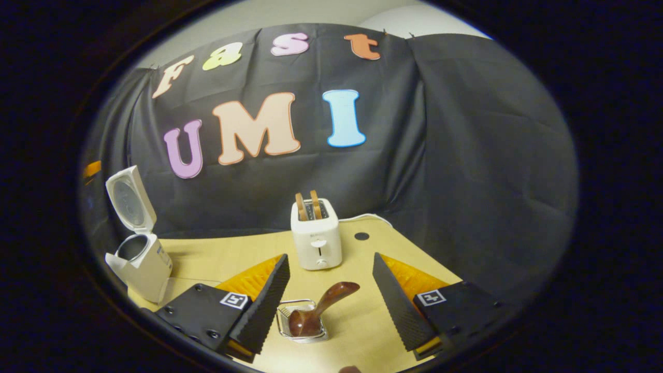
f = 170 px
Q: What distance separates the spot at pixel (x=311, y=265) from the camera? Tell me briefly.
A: Somewhere near 16.7 in.
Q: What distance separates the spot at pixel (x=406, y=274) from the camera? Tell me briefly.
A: Somewhere near 3.9 in.
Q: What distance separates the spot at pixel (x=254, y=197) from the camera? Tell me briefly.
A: Somewhere near 28.1 in.
